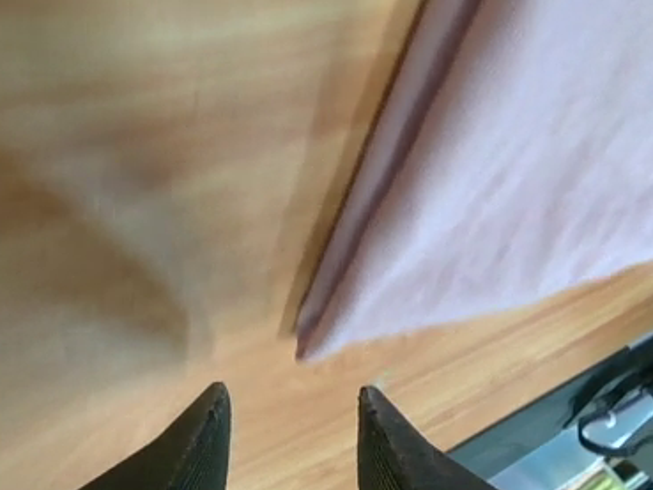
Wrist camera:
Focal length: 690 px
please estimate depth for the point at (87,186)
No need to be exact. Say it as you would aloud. One hundred millimetres.
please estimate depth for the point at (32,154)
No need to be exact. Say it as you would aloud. Ninety millimetres.
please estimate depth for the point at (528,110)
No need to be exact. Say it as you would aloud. One hundred thirty-six millimetres.
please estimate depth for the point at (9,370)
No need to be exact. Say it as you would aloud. One hundred eighteen millimetres.
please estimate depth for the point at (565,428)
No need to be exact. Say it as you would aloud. Five hundred fourteen millimetres.
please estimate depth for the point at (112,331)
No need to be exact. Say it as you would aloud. One hundred twenty-seven millimetres.
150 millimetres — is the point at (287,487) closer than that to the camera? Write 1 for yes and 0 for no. 0
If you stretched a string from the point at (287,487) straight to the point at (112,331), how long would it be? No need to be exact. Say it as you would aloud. One hundred fifty-five millimetres.
